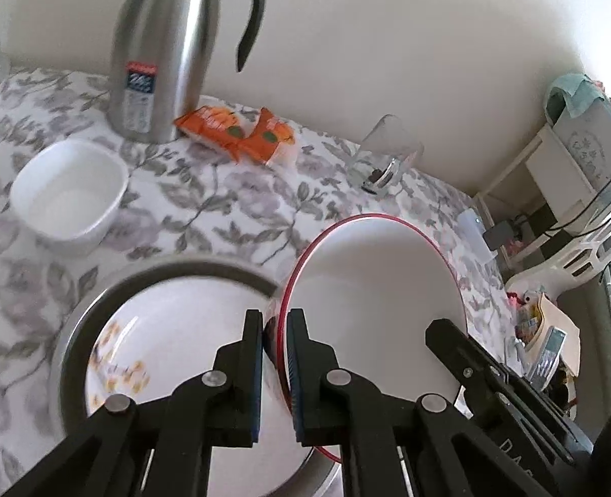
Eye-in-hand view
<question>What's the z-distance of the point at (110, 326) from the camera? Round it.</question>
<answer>19cm.</answer>
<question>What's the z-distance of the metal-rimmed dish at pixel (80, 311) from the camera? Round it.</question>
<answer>18cm.</answer>
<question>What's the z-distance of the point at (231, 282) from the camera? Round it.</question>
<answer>25cm.</answer>
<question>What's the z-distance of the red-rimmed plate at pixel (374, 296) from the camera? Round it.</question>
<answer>18cm.</answer>
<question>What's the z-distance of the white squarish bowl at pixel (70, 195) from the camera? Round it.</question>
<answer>27cm.</answer>
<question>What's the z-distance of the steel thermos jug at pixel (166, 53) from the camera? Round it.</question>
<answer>26cm.</answer>
